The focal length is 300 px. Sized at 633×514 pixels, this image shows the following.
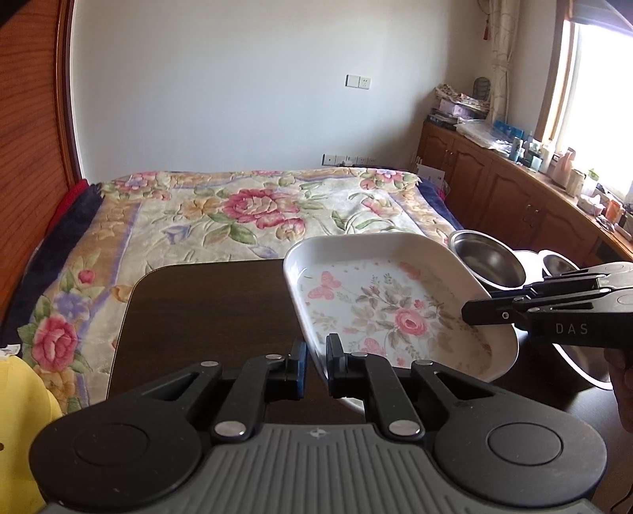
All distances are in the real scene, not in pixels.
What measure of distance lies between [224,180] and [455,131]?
1.553 m

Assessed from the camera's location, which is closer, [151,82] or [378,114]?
[151,82]

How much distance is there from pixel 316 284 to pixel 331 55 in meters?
1.934

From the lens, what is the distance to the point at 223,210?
0.933 metres

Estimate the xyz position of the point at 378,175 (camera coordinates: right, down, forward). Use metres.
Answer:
(0.267, -0.463, 1.298)

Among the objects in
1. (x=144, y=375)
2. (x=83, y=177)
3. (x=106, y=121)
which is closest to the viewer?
(x=144, y=375)

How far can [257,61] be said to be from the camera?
143.1 centimetres

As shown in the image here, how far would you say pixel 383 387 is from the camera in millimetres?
78

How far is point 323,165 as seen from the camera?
201.9 centimetres

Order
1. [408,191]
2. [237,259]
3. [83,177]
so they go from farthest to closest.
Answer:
[83,177] → [408,191] → [237,259]

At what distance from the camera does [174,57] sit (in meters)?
1.249

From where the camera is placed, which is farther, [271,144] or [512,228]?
[271,144]

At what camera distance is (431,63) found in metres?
1.630

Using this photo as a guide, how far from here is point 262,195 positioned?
1.046 m

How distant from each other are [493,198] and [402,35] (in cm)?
128.3

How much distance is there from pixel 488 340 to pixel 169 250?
0.776 metres

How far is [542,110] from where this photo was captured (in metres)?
1.254

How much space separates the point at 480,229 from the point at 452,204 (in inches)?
12.15

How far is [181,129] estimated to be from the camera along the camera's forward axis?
1577mm

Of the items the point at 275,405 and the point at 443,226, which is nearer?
the point at 275,405

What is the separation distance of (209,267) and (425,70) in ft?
7.169

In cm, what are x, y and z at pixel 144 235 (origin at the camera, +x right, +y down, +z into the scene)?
(-51.5, -11.6, 74.4)

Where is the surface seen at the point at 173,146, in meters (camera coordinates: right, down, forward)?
(-0.972, -0.852, 1.632)
